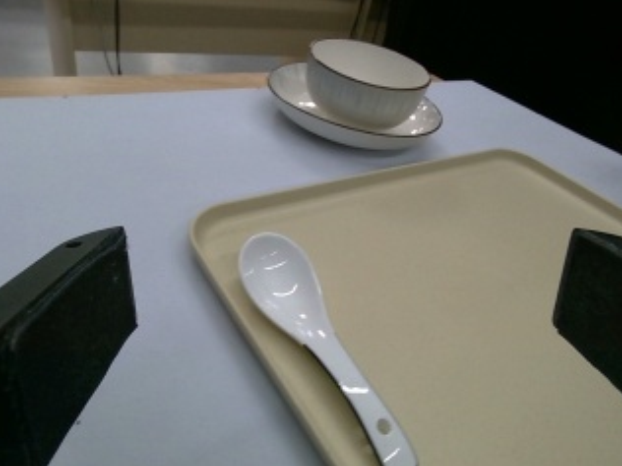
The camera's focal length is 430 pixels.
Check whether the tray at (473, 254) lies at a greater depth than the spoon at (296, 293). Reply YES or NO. YES
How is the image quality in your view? The image is a little soft and grainy, but the main objects are clear.
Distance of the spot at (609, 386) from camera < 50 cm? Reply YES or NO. YES
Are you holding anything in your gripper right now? No, my gripper's jaws are open with nothing held between them.
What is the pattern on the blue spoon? The spoon is plain white, not blue.
